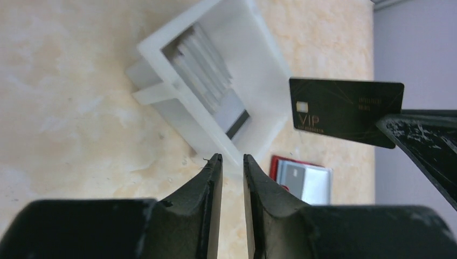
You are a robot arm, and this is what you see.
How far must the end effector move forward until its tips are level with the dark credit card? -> 5.2 centimeters.
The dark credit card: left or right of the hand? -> Right.
